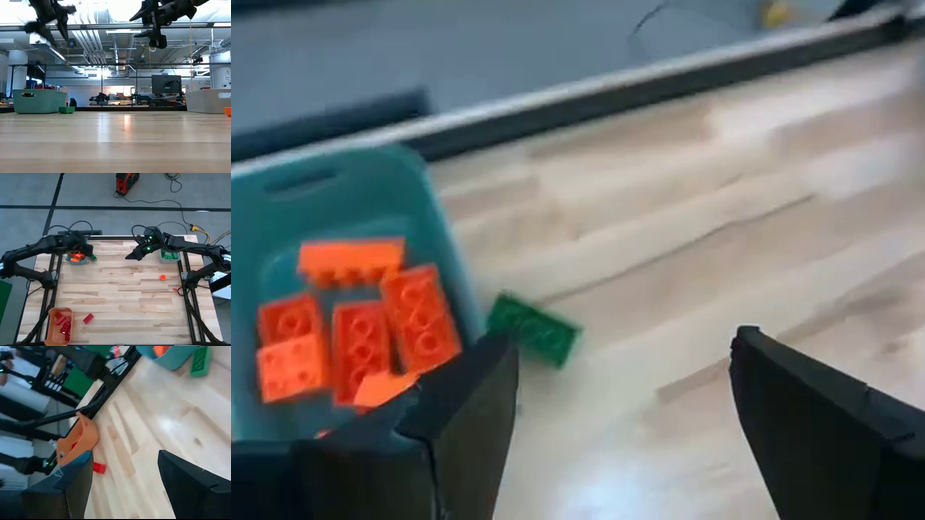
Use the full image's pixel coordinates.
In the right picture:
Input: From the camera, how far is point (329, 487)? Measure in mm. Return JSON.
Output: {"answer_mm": 39}
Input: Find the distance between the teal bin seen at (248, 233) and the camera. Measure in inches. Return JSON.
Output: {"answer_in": 12.0}
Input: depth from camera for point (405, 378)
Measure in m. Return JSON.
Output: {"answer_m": 0.275}
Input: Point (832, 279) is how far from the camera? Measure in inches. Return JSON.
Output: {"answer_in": 15.8}
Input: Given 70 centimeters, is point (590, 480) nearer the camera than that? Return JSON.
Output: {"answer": true}
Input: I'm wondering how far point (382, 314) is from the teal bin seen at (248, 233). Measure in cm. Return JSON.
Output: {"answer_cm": 10.2}
